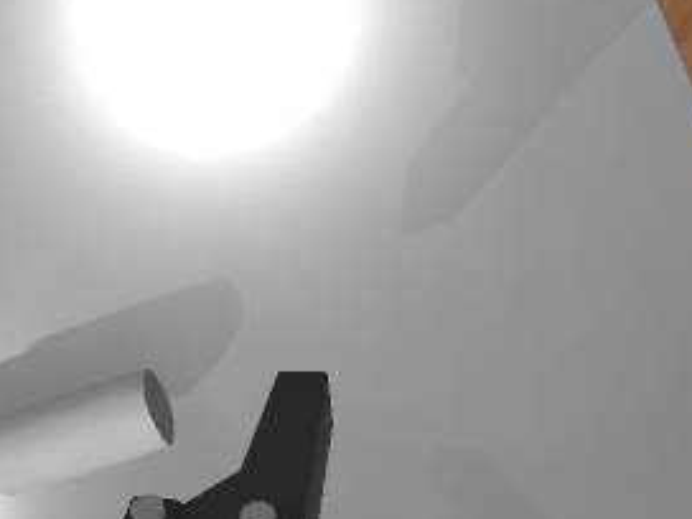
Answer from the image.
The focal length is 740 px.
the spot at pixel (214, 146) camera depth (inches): 4.8
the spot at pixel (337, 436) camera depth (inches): 5.9
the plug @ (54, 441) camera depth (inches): 4.9
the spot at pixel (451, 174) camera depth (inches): 5.1
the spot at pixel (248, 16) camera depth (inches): 4.5
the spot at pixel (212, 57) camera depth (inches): 4.5
